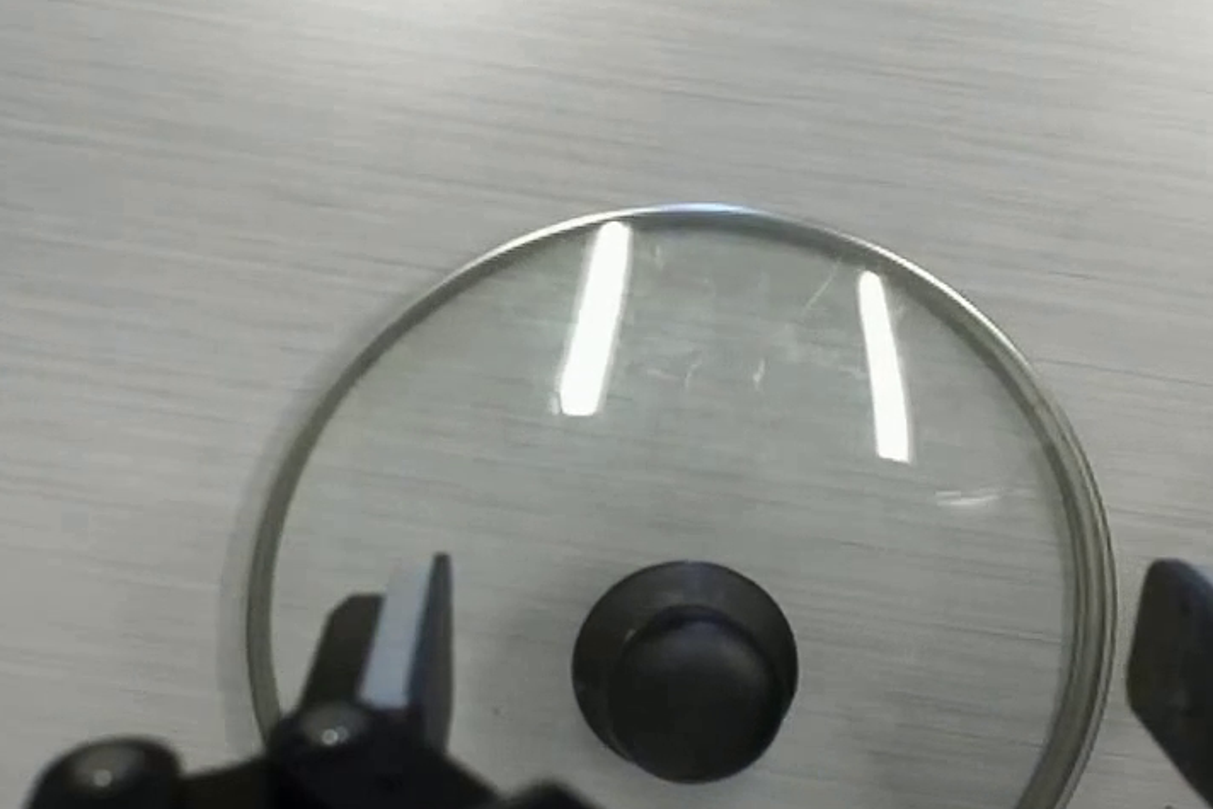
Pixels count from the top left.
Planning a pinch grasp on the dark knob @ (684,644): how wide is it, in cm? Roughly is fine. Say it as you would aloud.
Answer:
six centimetres
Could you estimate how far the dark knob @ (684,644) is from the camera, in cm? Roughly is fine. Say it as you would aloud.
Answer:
thirty-one centimetres
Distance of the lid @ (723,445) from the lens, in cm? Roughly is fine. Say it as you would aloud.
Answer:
thirty-six centimetres
